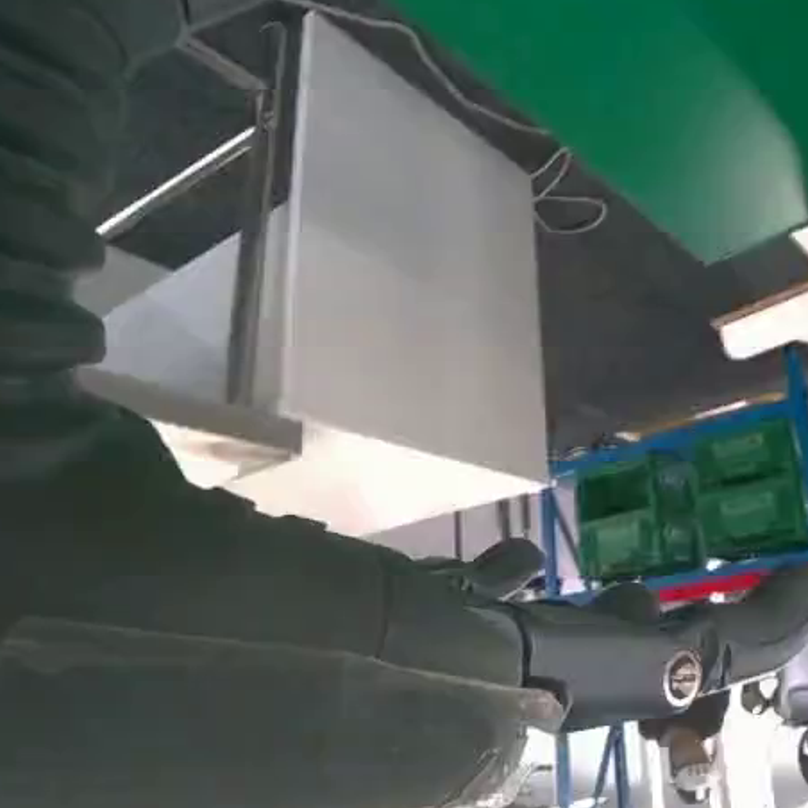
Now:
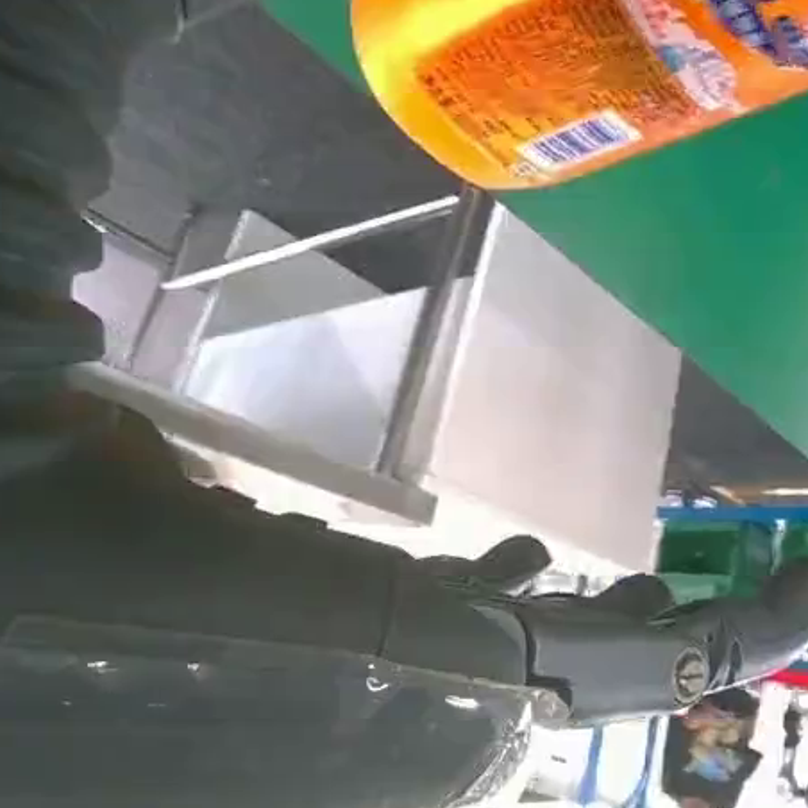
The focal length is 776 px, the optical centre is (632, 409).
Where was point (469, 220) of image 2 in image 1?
[272, 143]
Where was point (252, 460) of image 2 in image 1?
hidden
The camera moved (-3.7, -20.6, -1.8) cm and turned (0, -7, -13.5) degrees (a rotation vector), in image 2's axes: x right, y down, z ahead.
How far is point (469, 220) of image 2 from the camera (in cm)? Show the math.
In image 1: (272, 143)
Lens distortion: small
Corrected for the turn = (272, 143) rotated by (0, 7, 13.5) degrees = (448, 91)
Shift in y = 91 - 220 = -129 px
Pixels from centre = 91 - 409 = -318 px
Depth = (focal length * move down - pixels from centre * move ahead) / shift = (776 * (-20.6) - (-318) * (-1.8)) / (-129) = (-15985.6 - 572.4) / (-129) = -16558 / (-129) = 128.4 cm
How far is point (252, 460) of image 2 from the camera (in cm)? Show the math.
In image 1: hidden, so can't triangulate
Estimated depth ≈ 90.8 cm
